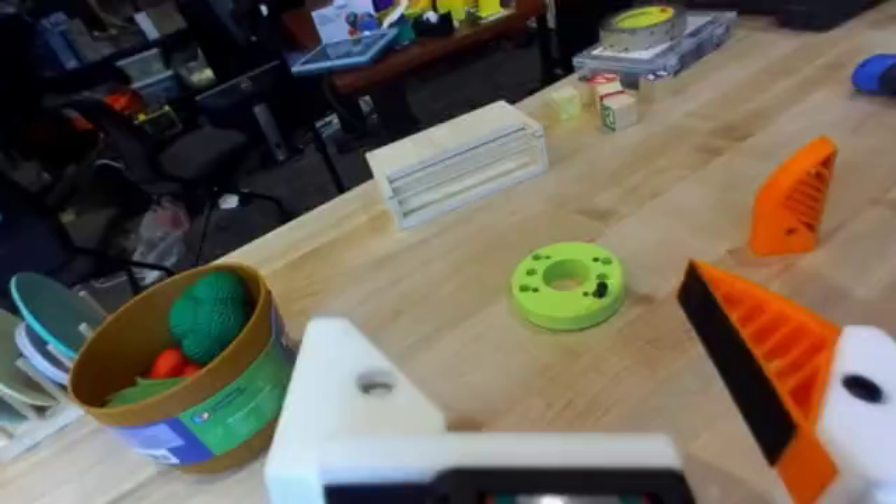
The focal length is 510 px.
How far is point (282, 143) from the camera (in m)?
3.19
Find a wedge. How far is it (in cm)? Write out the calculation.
Position in the image: (793, 196)
Opposite edges: (777, 255), (801, 146)
Apparent size = √((801 − 777)² + (255 − 146)²) = 112 px
True size ≈ 8.3 cm
Distance = focal length × true size / apparent size = 510 × 8.3 / 112 = 37.8 cm
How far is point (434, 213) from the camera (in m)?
0.56
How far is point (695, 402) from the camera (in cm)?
31.6
